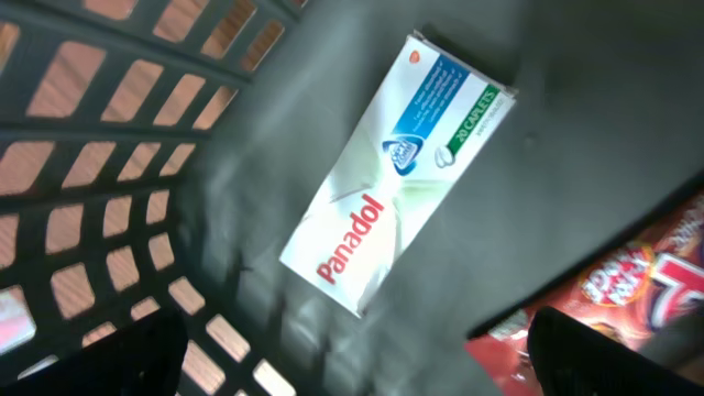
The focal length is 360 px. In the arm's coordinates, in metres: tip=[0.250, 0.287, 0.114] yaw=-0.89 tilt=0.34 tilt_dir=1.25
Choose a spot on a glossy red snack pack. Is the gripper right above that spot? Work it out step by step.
Glossy red snack pack: pixel (639, 287)
Going straight down, the gripper lands at: (383, 242)
Error right in the image ≈ 0.112 m
Error up in the image ≈ -0.013 m
Image right, in the arm's axes = (cos(yaw), sin(yaw)) = (cos(-0.89), sin(-0.89)) = (0.629, -0.777)
Image up, in the arm's axes = (-sin(yaw), cos(yaw)) = (0.777, 0.629)
Move = error right × image right + error up × image up = 0.112 × (0.629, -0.777) + (-0.013) × (0.777, 0.629) = (0.060, -0.095) m
Target = tip + move = (0.250, 0.287) + (0.060, -0.095) = (0.310, 0.192) m
Distance to move = √(0.060² + (-0.095)²) = 0.112 m
Lined up (within 0.02 m)? 0.112 ≥ 0.02, so no
